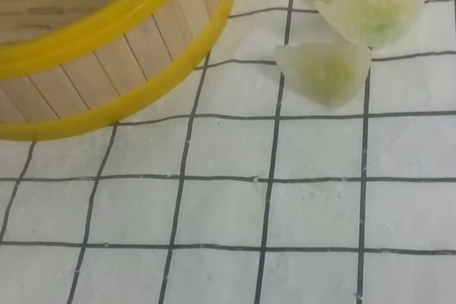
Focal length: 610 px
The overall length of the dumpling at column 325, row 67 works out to 0.047 meters.
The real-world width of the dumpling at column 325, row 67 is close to 0.033 meters.
